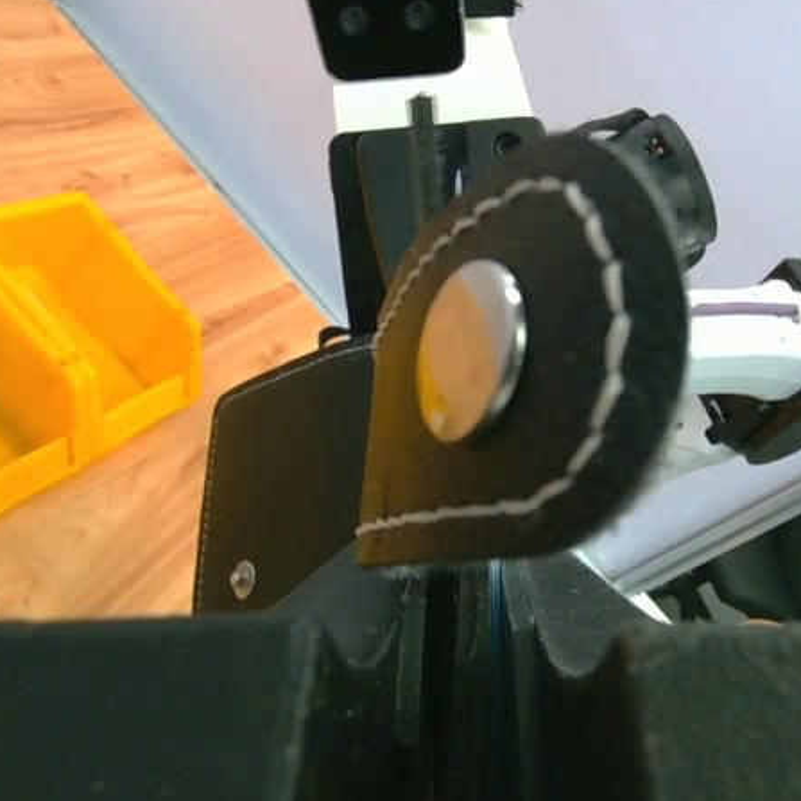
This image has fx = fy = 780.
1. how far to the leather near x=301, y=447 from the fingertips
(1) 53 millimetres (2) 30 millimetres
1
